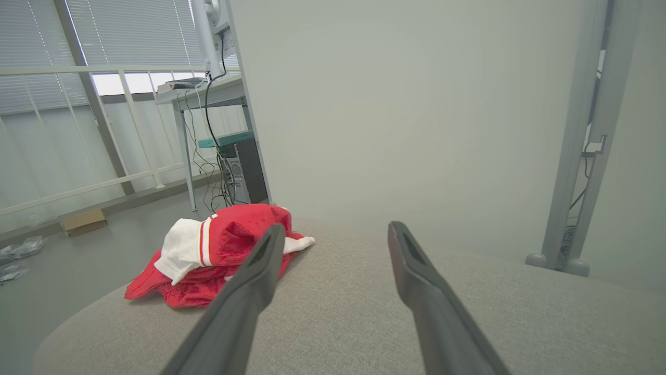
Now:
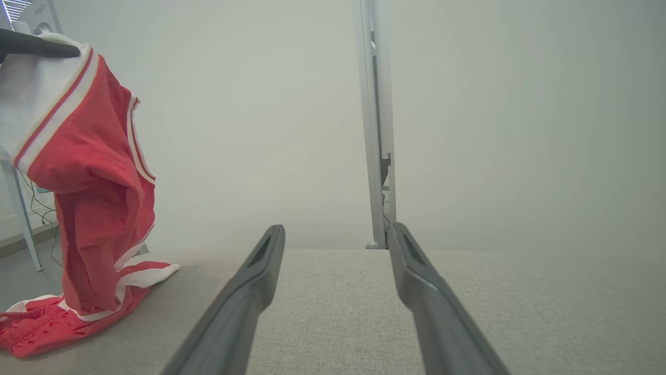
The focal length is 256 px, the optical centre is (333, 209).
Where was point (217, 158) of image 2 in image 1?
[354, 124]
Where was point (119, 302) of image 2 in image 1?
hidden
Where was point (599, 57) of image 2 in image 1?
out of view
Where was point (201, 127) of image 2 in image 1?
[342, 90]
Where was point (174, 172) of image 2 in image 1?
[309, 138]
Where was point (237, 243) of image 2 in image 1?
[359, 219]
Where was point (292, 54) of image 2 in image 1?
out of view
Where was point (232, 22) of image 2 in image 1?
out of view
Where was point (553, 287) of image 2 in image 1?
out of view
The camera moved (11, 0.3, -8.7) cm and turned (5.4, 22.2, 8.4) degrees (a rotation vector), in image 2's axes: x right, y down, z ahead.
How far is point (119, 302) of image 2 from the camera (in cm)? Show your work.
In image 1: hidden, so can't triangulate
Depth by eye ~ 35.3 cm
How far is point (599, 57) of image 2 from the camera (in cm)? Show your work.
In image 1: out of view, so can't triangulate
Depth by eye ~ 48.7 cm
